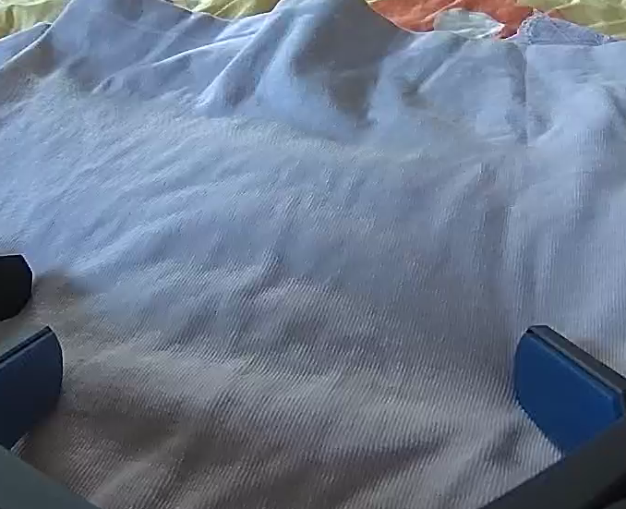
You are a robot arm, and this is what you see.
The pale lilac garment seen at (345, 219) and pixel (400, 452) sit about 73 mm from each other.
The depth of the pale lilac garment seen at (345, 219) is 183 mm.
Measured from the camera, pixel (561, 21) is 266 mm away.
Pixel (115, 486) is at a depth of 129 mm.
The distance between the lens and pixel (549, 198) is 185 mm.
